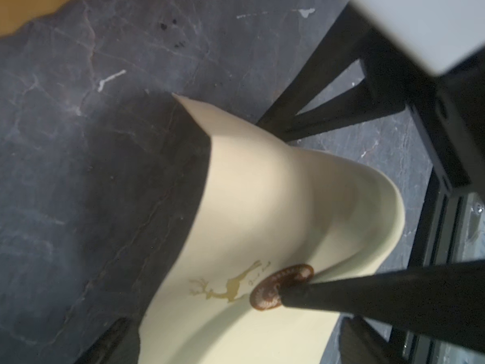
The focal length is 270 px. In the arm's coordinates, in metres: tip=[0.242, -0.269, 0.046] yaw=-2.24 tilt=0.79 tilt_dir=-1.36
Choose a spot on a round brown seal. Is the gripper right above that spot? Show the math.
Round brown seal: pixel (272, 286)
Where the gripper would land: (194, 296)
Error right in the picture ≈ 0.028 m
Error up in the picture ≈ 0.005 m
Picture right, in the arm's axes = (cos(yaw), sin(yaw)) = (cos(-2.24), sin(-2.24)) = (-0.620, -0.784)
Picture up, in the arm's axes = (-sin(yaw), cos(yaw)) = (0.784, -0.620)
Move = error right × picture right + error up × picture up = 0.028 × (-0.620, -0.784) + 0.005 × (0.784, -0.620) = (-0.013, -0.025) m
Goal = tip + move = (0.242, -0.269) + (-0.013, -0.025) = (0.229, -0.294) m
Length of the move = √((-0.013)² + (-0.025)²) = 0.028 m
Lined up (within 0.02 m)? 0.028 ≥ 0.02, so no
